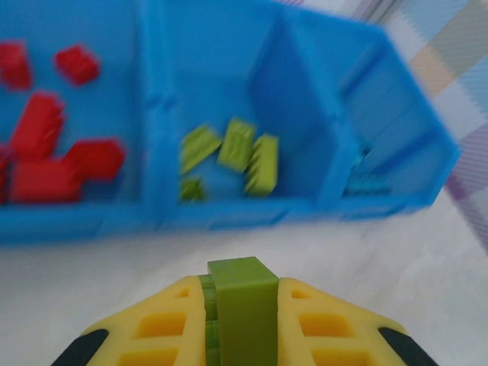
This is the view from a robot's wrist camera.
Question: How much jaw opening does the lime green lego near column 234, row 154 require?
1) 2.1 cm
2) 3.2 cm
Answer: 2

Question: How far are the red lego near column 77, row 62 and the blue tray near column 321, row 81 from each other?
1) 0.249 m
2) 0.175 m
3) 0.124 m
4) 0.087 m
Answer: 1

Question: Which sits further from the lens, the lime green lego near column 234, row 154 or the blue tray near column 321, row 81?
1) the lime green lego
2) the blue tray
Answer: 1

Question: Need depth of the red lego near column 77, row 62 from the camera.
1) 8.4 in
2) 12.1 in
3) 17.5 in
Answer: 2

